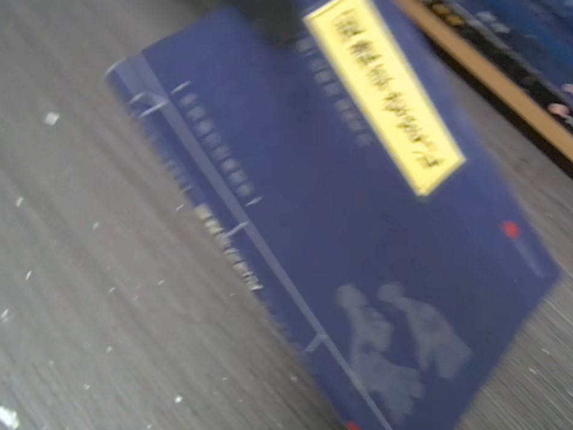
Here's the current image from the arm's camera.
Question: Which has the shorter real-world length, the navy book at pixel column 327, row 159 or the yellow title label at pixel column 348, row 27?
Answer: the yellow title label

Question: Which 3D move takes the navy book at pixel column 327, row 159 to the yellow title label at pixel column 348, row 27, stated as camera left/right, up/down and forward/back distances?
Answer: right: 0.010 m; up: 0.057 m; forward: 0.015 m

